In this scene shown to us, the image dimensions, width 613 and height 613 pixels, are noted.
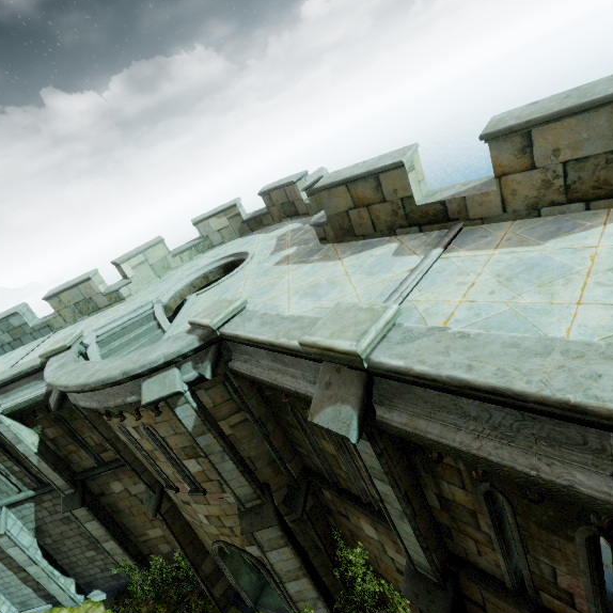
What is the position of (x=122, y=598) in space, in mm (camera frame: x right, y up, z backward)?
(-7543, -11905, -13919)

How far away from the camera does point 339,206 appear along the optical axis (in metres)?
7.77

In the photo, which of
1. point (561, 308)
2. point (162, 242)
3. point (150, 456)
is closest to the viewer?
point (561, 308)

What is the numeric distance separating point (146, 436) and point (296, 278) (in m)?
5.25

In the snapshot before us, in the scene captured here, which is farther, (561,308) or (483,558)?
(483,558)

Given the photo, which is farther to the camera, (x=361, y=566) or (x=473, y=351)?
(x=361, y=566)

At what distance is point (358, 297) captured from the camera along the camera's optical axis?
18.3ft

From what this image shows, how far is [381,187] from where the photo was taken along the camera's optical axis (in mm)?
6810

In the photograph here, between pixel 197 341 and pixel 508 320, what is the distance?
202 inches

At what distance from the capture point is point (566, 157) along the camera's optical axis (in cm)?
478

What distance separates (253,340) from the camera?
5542 millimetres

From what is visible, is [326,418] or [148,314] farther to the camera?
[148,314]

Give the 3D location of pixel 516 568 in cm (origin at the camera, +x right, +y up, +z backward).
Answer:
(304, -381, -516)

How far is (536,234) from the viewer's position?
501 cm

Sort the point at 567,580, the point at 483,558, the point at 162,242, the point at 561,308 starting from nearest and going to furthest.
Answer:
the point at 561,308 < the point at 567,580 < the point at 483,558 < the point at 162,242

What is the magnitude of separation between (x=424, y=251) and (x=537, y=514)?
392cm

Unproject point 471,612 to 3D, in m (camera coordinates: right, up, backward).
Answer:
(3.01, -5.61, -6.50)

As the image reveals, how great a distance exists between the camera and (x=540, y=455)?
3111 mm

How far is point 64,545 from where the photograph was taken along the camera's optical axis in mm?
13651

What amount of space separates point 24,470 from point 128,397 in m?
9.25

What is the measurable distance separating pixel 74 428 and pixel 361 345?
12.2m

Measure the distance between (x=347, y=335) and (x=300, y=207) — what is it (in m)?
9.75

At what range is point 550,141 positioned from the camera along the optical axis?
4.78 m
